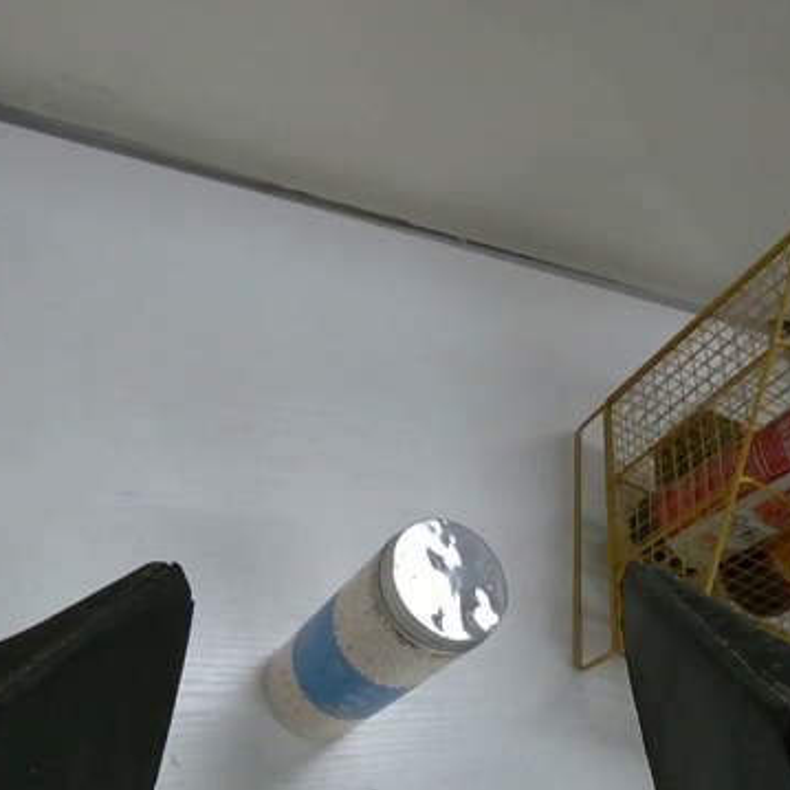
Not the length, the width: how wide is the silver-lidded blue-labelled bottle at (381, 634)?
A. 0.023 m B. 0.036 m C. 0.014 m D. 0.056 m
D.
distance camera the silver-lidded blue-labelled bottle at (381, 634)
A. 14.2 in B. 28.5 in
A.
